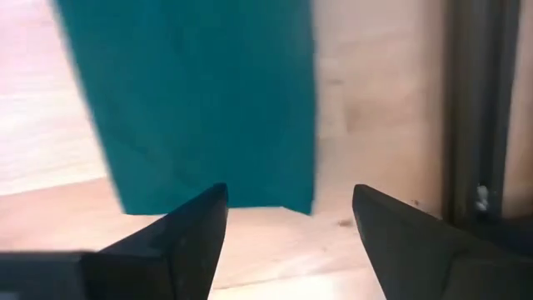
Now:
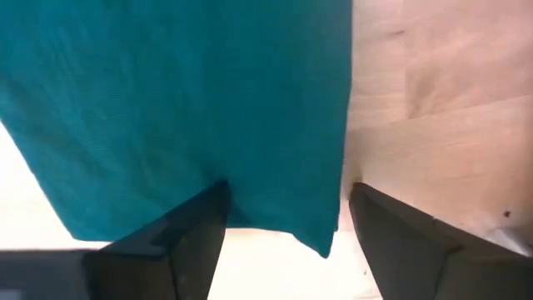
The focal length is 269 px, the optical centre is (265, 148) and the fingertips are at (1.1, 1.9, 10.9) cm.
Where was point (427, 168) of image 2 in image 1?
[361, 167]
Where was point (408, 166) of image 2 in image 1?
[348, 165]
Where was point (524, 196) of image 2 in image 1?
[425, 190]
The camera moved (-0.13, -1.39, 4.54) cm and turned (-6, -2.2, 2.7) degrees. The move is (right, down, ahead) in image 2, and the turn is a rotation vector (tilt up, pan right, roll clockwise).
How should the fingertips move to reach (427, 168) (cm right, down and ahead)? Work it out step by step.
Match in image 1: (361, 167)
Lens distortion: small
Corrected for the turn = (361, 167) rotated by (6, 2.2, -2.7) degrees = (373, 134)
Shift in x = 373 - 427 = -54 px
Pixels from centre = 373 - 265 = 108 px
Depth = (focal length * move right - pixels from centre * move ahead) / shift = (269 * (-0.13) - 108 * 4.54) / (-54) = (-34.97 - 490.32) / (-54) = -525.29 / (-54) = 9.7 cm
Right of the camera = (x - centre x) * depth / focal length = (427 - 265) * 9.7 / 269 = 5.8 cm
Down from the camera = (y - centre y) * depth / focal length = (168 - 148) * 9.7 / 269 = 0.7 cm
Offset = (right, down, depth) - fingertips = (5.8, 0.7, 9.7) - (1.1, 1.9, 10.9) = (4.7, -1.2, -1.2) cm
Would closing now pinch that exact spot? maybe
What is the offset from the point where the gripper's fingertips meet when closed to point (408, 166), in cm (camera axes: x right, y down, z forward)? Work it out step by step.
Match in image 1: (348, 165)
Lens distortion: small
Corrected for the turn = (348, 165) rotated by (6, 2.2, -2.7) degrees = (359, 133)
Shift in x = 359 - 408 = -49 px
Pixels from centre = 359 - 265 = 94 px
Depth = (focal length * move right - pixels from centre * move ahead) / shift = (269 * (-0.13) - 94 * 4.54) / (-49) = (-34.97 - 426.76) / (-49) = -461.73 / (-49) = 9.4 cm
Right of the camera = (x - centre x) * depth / focal length = (408 - 265) * 9.4 / 269 = 5.0 cm
Down from the camera = (y - centre y) * depth / focal length = (166 - 148) * 9.4 / 269 = 0.6 cm
Offset = (right, down, depth) - fingertips = (5.0, 0.6, 9.4) - (1.1, 1.9, 10.9) = (3.9, -1.3, -1.5) cm
Would closing now pinch that exact spot? maybe
